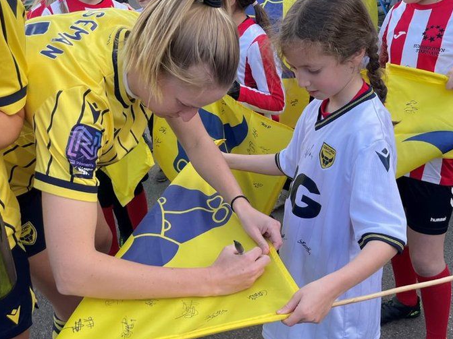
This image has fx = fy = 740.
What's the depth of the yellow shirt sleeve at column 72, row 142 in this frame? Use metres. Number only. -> 1.214
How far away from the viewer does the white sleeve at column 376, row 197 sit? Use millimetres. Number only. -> 1270
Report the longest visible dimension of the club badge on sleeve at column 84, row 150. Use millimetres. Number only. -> 88
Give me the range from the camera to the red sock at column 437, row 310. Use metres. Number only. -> 1.770
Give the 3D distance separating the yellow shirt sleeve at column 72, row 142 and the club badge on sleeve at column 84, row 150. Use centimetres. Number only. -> 2.4
